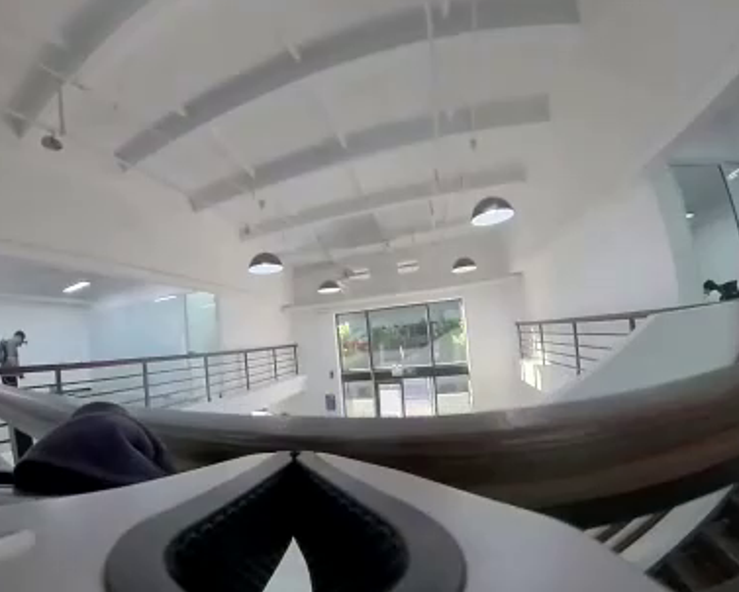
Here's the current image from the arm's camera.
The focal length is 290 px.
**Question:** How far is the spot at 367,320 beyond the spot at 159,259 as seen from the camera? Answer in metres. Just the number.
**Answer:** 3.48

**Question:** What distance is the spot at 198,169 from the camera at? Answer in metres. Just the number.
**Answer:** 3.35

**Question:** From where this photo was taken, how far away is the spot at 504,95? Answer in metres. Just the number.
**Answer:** 2.97

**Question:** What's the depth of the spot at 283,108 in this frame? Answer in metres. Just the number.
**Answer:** 2.76

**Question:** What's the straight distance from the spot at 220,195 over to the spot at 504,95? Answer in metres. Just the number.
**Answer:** 3.75

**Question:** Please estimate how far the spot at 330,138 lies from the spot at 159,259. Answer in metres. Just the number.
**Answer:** 2.77

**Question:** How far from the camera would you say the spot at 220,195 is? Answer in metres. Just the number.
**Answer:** 3.81

